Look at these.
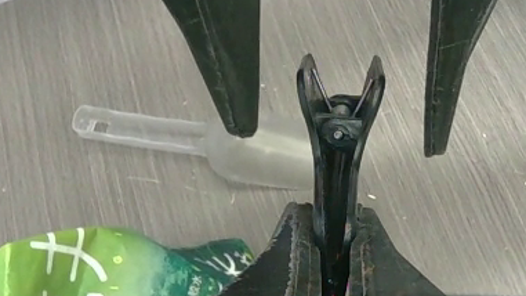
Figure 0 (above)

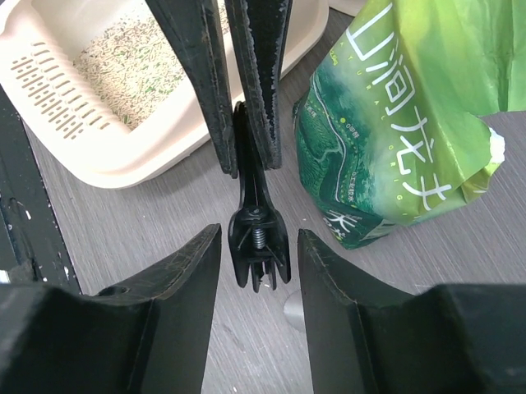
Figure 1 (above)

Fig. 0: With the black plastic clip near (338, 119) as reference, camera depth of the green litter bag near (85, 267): farther.
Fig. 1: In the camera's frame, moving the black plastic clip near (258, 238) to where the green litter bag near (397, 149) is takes 107 mm right, 55 mm up and 113 mm forward.
